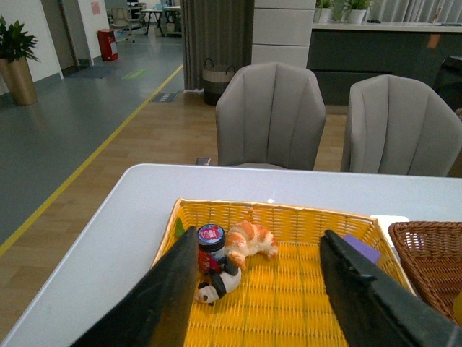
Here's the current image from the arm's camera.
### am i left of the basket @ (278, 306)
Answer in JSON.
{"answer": true}

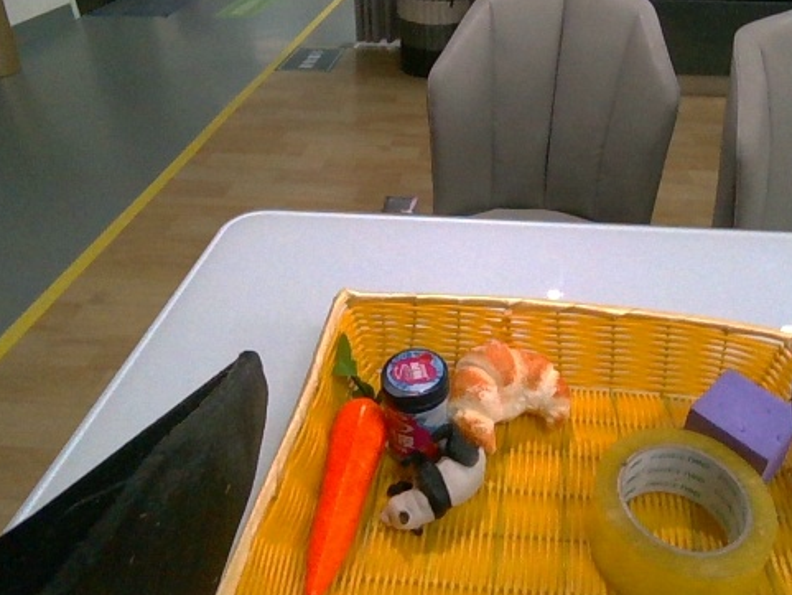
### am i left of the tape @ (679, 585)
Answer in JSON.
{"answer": true}

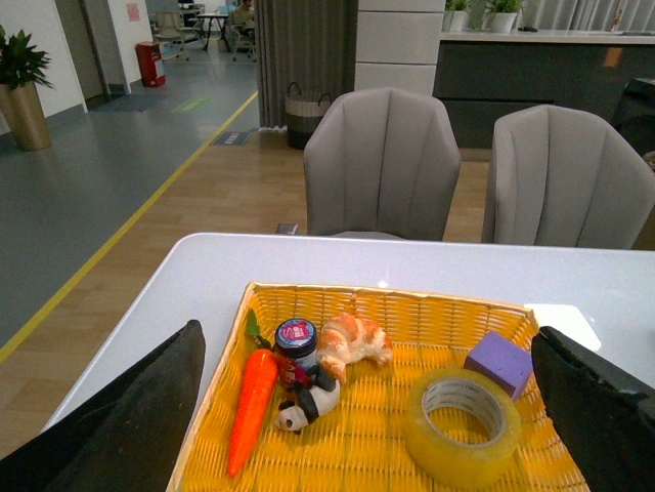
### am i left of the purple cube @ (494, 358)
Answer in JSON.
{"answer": true}

